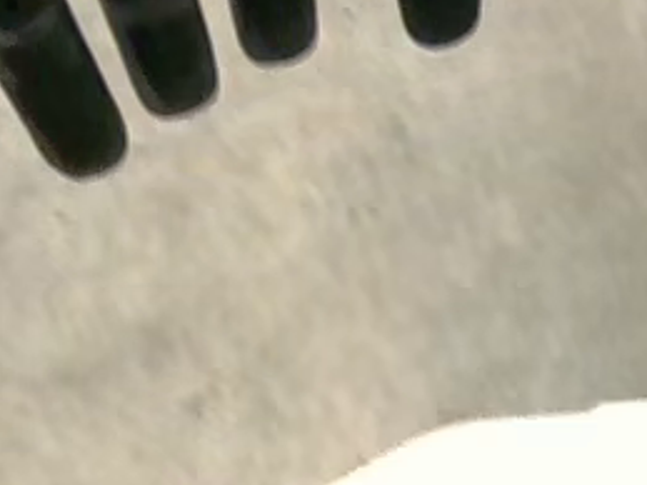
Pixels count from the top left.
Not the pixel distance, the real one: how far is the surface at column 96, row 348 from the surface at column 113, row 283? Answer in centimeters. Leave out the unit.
4.9
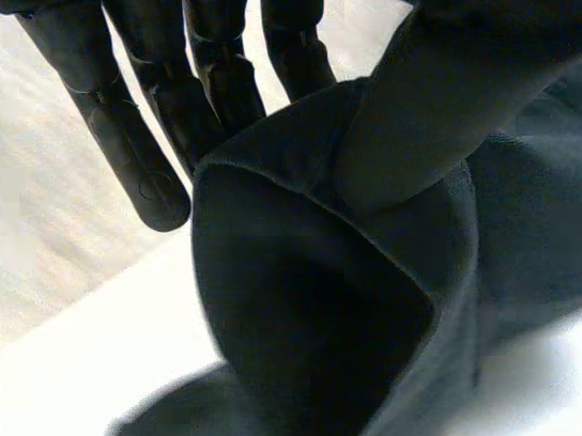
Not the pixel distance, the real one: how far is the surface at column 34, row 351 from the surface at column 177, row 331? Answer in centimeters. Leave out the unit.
29.8
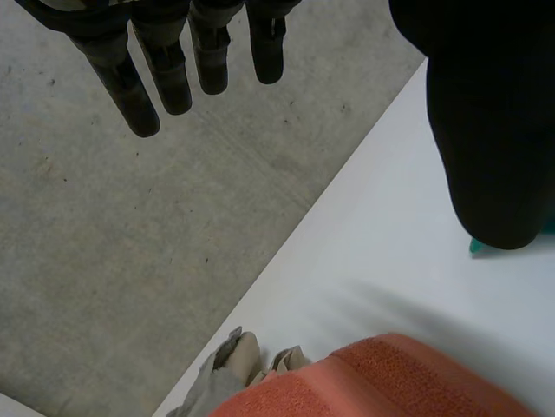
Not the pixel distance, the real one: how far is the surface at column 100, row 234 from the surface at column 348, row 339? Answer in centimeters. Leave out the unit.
45.9
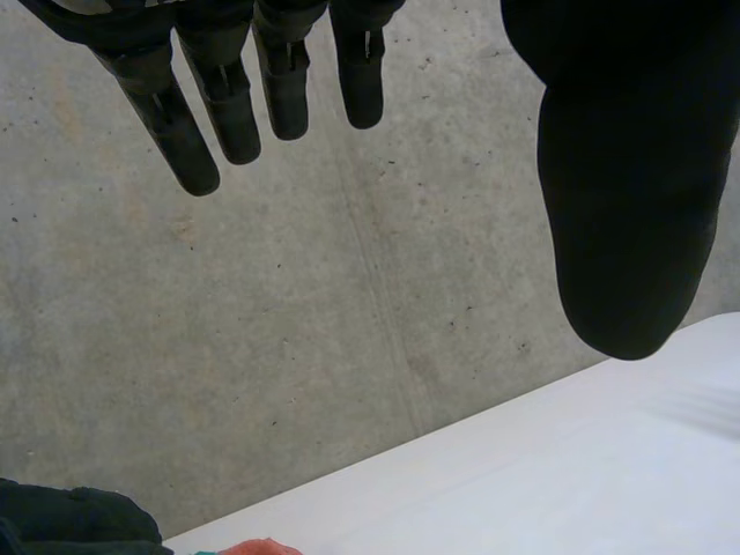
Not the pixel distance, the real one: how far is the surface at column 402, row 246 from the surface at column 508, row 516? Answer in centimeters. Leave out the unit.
40.4
